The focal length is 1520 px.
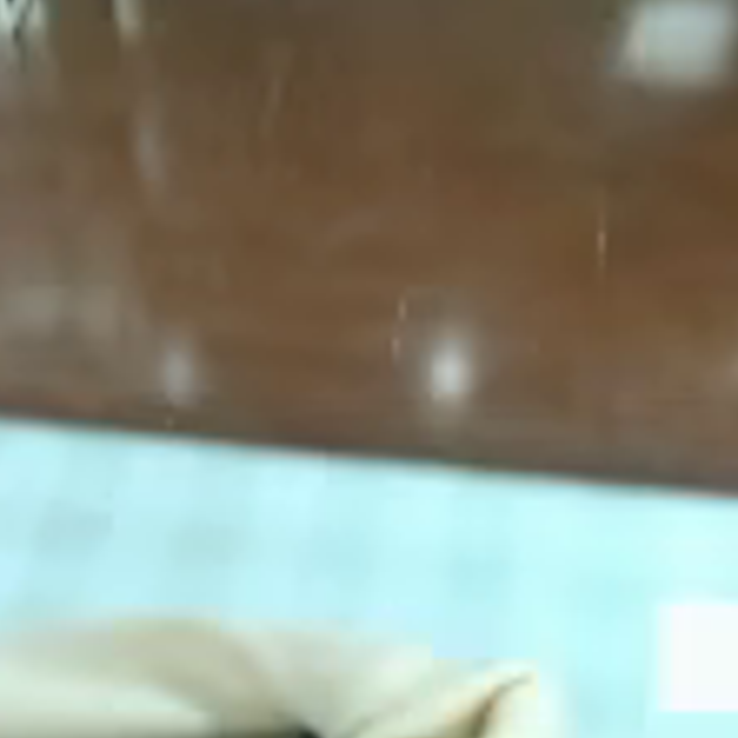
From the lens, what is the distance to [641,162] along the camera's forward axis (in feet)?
3.600

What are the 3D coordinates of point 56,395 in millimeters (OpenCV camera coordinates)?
(-191, 16, 928)

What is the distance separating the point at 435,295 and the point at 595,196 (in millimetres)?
152

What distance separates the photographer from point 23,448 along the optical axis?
89.6cm

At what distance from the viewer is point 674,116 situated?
44.79 inches

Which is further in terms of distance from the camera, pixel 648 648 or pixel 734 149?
pixel 734 149

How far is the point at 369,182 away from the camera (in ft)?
3.545

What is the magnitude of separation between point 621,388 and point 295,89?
376 mm

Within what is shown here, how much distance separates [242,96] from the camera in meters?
1.153

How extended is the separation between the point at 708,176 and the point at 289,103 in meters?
0.309

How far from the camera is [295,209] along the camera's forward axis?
105.9cm

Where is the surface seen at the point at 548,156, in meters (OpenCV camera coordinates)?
(0.128, -0.151, 1.101)

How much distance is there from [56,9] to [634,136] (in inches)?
18.44

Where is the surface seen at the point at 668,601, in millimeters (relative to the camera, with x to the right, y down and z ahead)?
(162, 126, 823)

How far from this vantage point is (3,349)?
3.140 feet

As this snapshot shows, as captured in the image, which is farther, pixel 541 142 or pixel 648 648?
pixel 541 142

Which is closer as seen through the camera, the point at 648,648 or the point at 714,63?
the point at 648,648

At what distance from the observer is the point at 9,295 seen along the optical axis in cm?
99.2

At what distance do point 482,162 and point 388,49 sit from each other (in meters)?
0.158

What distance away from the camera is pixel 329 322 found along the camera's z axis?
980 millimetres

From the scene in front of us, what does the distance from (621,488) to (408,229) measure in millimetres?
259
